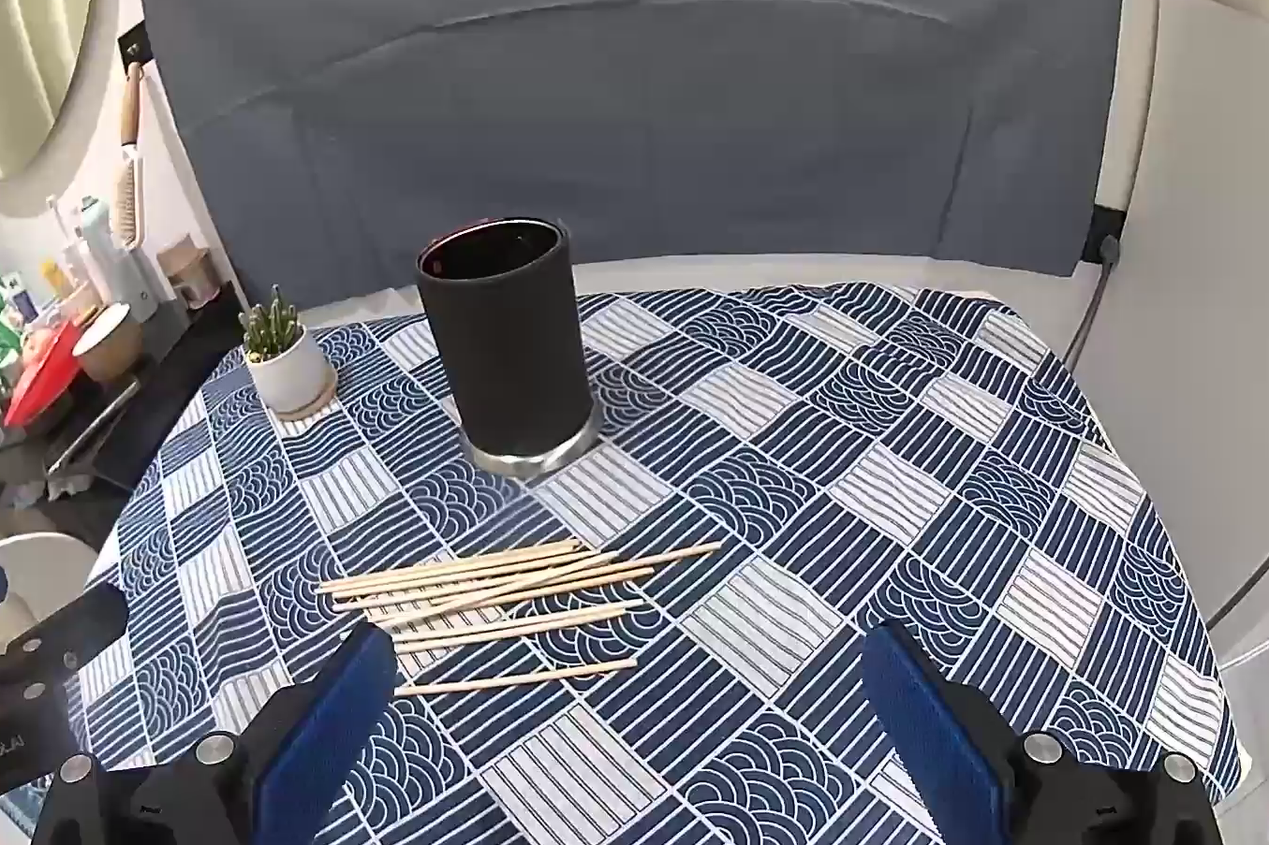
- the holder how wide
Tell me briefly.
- 9.9 centimetres
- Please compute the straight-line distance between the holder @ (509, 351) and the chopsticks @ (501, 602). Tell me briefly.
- Estimated: 16.2 centimetres.
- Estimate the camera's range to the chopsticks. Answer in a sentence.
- Its depth is about 35.6 centimetres.
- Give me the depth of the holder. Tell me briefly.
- About 36.5 centimetres.
